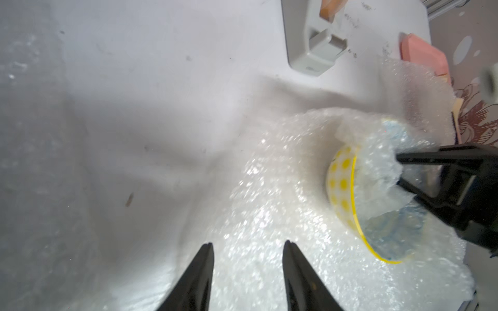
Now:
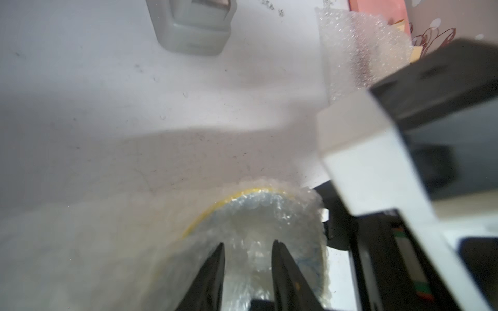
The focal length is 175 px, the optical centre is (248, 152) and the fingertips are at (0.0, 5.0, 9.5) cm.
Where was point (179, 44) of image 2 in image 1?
[302, 67]
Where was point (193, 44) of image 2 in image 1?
[310, 67]
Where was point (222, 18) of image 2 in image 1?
[337, 54]
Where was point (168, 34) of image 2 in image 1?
[299, 60]
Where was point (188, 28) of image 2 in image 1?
[314, 57]
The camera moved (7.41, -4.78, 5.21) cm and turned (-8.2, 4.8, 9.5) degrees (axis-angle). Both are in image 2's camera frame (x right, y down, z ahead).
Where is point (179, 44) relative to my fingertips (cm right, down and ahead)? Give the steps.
Same point in image 1: (302, 67)
Lens distortion: small
Corrected for the turn = (302, 67) rotated by (8.2, -4.8, -9.5) degrees = (273, 28)
Parallax in x = 273 − 179 = 94 px
Pixels from centre = 273 − 248 = 25 px
Depth = (focal length × move right − pixels from centre × move ahead) / parallax = (175 × 7.41 − 25 × 5.21) / 94 = (1296.75 − 130.25) / 94 = 1166.5 / 94 = 12.4 cm
Right of the camera ≈ -4.9 cm
Down from the camera ≈ -7.2 cm
Offset = (right, down, depth) − fingertips = (-4.9, -7.2, 12.4) − (0.0, 5.0, 9.5) = (-4.9, -12.2, 2.9) cm
Would closing now pinch that exact spot? no
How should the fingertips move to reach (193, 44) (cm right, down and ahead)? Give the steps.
Same point in image 1: (310, 67)
Lens distortion: small
Corrected for the turn = (310, 67) rotated by (8.2, -4.8, -9.5) degrees = (281, 27)
Parallax in x = 281 − 193 = 88 px
Pixels from centre = 281 − 248 = 33 px
Depth = (focal length × move right − pixels from centre × move ahead) / parallax = (175 × 7.41 − 33 × 5.21) / 88 = (1296.75 − 171.93) / 88 = 1124.82 / 88 = 12.8 cm
Right of the camera ≈ -4.0 cm
Down from the camera ≈ -7.4 cm
Offset = (right, down, depth) − fingertips = (-4.0, -7.4, 12.8) − (0.0, 5.0, 9.5) = (-4.0, -12.4, 3.3) cm
Would closing now pinch that exact spot? no
